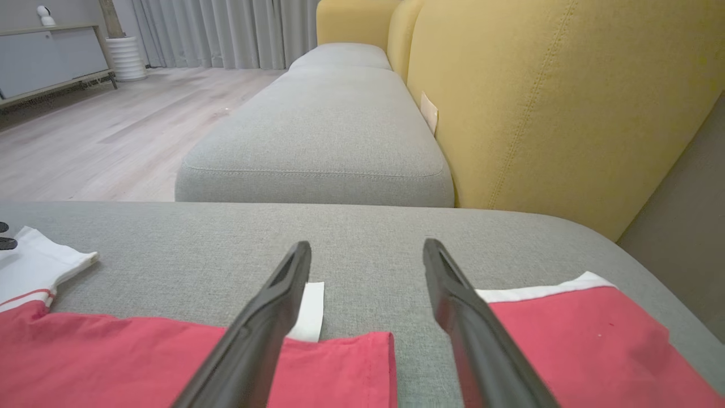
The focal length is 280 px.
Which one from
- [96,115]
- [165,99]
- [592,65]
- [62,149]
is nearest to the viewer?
[592,65]

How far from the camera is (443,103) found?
71.2cm

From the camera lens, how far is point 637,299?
26.5 centimetres

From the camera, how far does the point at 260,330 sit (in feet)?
0.234

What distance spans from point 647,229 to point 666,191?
7.2 cm

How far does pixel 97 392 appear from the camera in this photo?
161 mm

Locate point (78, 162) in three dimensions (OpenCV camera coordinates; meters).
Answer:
(-1.326, -0.297, 1.243)

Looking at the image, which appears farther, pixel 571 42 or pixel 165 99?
pixel 165 99

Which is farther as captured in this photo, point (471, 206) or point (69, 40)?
point (69, 40)

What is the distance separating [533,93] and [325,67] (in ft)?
3.489

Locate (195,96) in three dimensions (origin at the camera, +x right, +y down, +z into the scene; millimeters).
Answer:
(-1343, -1039, 2196)

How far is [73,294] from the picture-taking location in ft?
0.723

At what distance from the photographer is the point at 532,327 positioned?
0.583ft

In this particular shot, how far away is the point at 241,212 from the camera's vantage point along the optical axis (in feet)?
1.128

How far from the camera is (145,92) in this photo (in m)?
2.275

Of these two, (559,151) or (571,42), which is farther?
(559,151)

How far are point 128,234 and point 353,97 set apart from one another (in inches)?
27.94

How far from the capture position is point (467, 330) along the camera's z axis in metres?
0.071

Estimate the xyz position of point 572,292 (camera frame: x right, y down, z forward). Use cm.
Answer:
(15.7, 4.9, 20.5)

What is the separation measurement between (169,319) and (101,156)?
5.279 feet

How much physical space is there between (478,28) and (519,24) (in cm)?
16.7

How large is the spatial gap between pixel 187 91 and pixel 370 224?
8.903ft

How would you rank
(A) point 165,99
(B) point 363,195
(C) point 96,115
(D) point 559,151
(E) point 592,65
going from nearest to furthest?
(E) point 592,65, (D) point 559,151, (B) point 363,195, (C) point 96,115, (A) point 165,99
